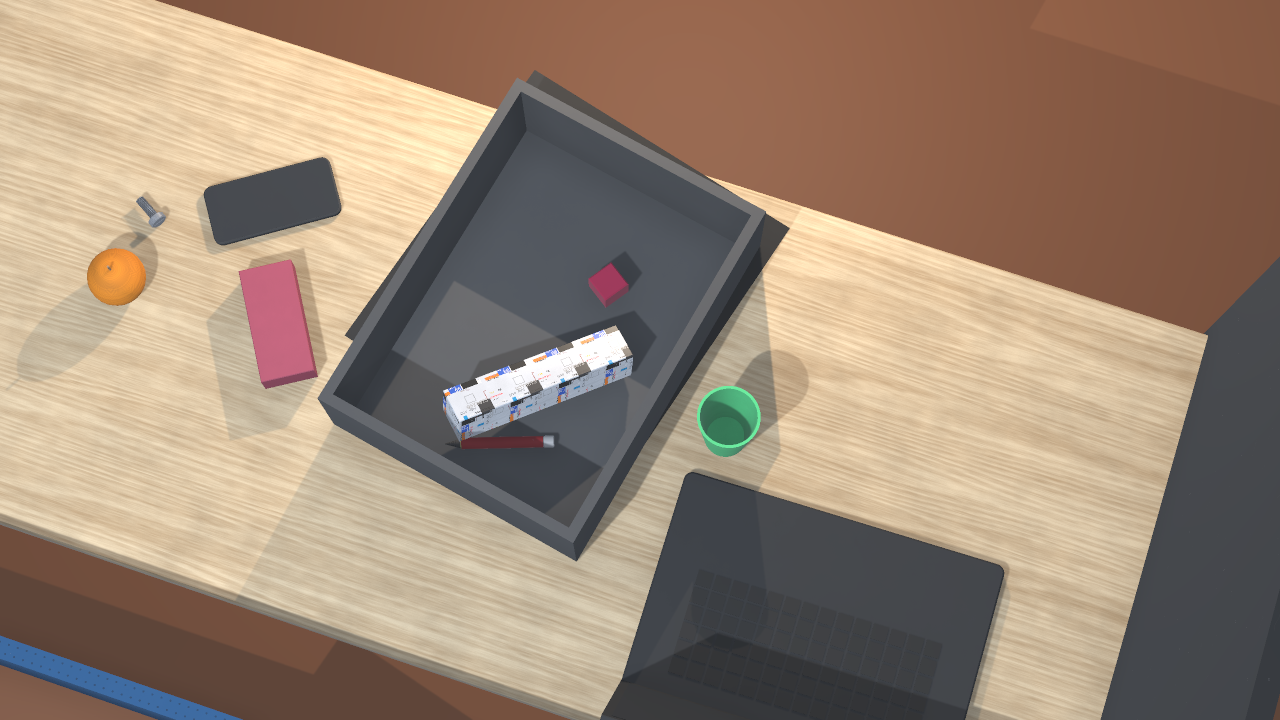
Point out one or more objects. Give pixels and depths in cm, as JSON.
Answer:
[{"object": "box", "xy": [537, 382], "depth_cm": 222.1}, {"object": "phone", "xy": [272, 201], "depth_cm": 233.5}]

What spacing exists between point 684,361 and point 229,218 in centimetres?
53.0

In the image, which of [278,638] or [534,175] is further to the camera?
[278,638]

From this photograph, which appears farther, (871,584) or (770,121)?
(770,121)

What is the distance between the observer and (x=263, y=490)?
226.4cm

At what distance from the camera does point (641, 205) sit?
92.07 inches

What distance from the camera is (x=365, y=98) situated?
7.786 ft

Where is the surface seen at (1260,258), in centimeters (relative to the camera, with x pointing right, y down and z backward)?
(86.2, -14.1, -296.4)

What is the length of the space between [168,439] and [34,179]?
335mm

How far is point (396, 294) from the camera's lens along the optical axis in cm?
219.8

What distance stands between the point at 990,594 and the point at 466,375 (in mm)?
601

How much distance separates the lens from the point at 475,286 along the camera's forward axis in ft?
7.598

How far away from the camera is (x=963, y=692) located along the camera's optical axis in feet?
7.214

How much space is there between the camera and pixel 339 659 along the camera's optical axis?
2828 millimetres

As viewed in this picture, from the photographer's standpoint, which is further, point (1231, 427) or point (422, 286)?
point (422, 286)

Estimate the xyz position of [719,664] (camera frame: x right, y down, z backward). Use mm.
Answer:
(82, 315, -2205)

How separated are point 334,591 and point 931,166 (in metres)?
1.173

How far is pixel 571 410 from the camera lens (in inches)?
89.83
